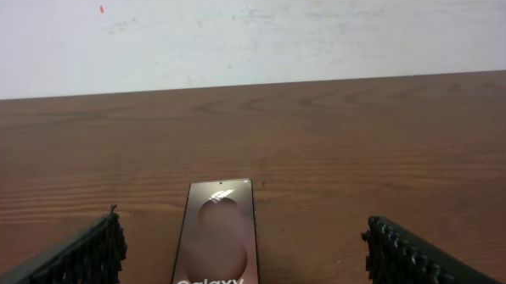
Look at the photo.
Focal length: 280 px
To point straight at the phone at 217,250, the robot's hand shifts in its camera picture down.
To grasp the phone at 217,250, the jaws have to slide left.
